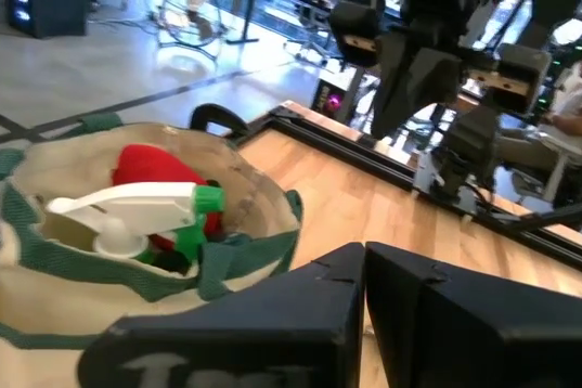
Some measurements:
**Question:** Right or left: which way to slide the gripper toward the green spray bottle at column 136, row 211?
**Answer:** left

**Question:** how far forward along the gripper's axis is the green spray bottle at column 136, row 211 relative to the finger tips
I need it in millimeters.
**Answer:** approximately 80 mm

